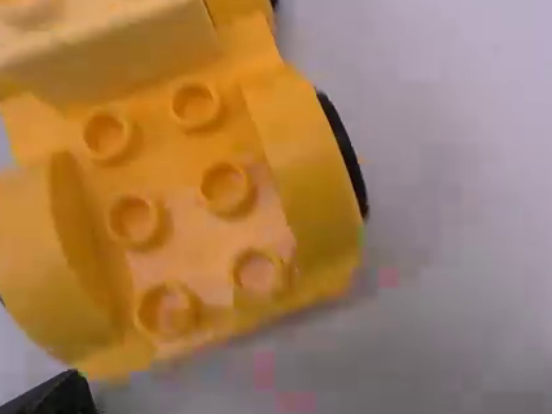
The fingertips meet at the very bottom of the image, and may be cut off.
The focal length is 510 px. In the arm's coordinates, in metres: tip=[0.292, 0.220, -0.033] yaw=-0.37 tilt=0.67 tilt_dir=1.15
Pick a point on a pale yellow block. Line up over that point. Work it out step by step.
Pale yellow block: at (87, 3)
Going straight down, the gripper lands at: (340, 392)
Offset right in the image ~ -0.038 m
Offset up in the image ~ 0.059 m
Image right, in the arm's axes = (cos(yaw), sin(yaw)) = (cos(-0.37), sin(-0.37)) = (0.932, -0.362)
Image up, in the arm's axes = (-sin(yaw), cos(yaw)) = (0.362, 0.932)
Move = offset right * image right + offset up * image up = -0.038 * (0.932, -0.362) + 0.059 * (0.362, 0.932) = (-0.014, 0.069) m
New position = tip + move = (0.292, 0.220) + (-0.014, 0.069) = (0.278, 0.289) m
Length of the move = sqrt((-0.014)**2 + 0.069**2) = 0.070 m
Lined up already (within 0.02 m)? 0.070 >= 0.02, so no
